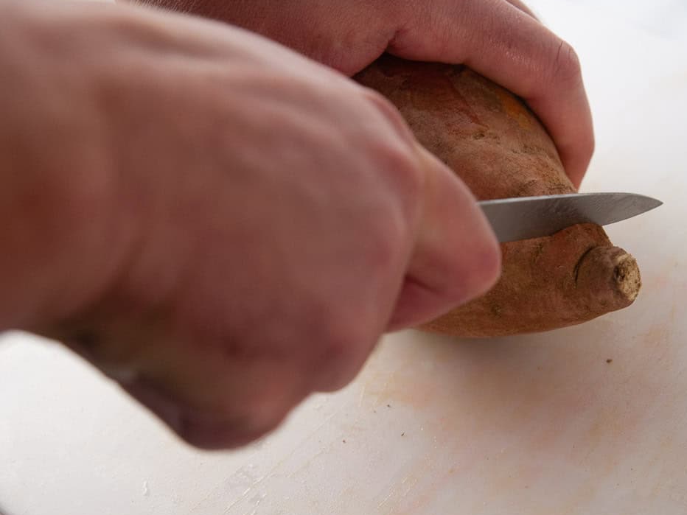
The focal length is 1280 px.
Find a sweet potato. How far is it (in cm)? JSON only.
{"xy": [507, 172], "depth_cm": 43.1}
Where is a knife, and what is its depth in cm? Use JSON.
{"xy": [561, 211], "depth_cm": 41.2}
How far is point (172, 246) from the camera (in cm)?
24.6
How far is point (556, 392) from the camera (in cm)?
46.8
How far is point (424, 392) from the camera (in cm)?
47.1
